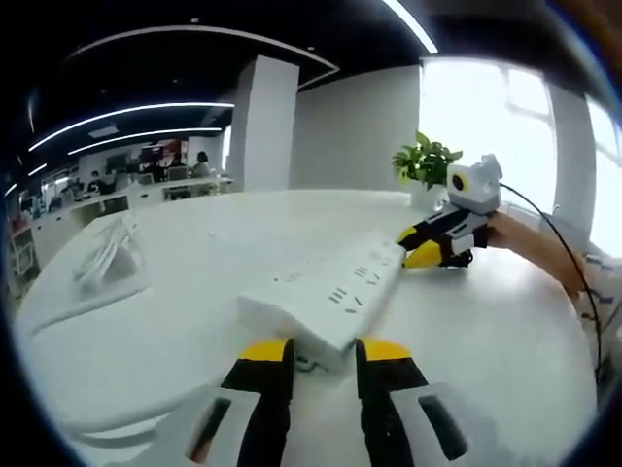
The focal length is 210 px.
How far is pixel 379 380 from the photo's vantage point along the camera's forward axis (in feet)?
0.213

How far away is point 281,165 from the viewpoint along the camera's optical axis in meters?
2.659

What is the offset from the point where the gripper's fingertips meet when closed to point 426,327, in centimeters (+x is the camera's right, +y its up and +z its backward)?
(9.1, -1.9, -2.2)

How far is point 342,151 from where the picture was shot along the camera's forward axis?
2775 mm

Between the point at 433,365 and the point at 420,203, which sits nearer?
the point at 433,365

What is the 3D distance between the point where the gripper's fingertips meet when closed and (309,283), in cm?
3.0

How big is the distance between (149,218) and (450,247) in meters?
0.654

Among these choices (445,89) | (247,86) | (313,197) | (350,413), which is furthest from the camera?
(247,86)

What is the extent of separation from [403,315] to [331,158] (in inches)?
122.17

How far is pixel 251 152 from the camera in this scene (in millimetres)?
2318

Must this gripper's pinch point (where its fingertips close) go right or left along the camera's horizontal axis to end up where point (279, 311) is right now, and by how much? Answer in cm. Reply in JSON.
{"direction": "left", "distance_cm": 2.1}

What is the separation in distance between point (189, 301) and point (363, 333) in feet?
0.489

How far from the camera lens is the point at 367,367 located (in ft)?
0.248

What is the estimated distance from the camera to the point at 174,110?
3.002 metres

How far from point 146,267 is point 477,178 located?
43.1 centimetres

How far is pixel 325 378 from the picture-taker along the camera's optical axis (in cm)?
10.1

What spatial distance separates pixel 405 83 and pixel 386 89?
29.8 cm

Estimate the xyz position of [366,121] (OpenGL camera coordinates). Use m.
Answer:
(0.627, 1.662, -2.367)

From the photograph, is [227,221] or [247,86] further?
[247,86]

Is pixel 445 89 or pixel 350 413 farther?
pixel 445 89

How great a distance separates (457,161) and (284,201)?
2.606ft

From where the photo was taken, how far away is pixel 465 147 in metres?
1.568

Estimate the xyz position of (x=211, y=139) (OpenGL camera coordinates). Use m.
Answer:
(-2.796, 2.695, -4.250)

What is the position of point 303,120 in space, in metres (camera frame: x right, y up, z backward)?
(-0.296, 2.220, -3.190)

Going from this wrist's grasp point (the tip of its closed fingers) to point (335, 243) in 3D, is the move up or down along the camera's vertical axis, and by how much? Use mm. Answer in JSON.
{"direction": "up", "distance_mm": 52}

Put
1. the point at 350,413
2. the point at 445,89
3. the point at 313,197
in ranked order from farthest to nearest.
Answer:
the point at 445,89 → the point at 313,197 → the point at 350,413

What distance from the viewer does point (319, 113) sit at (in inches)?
114.75
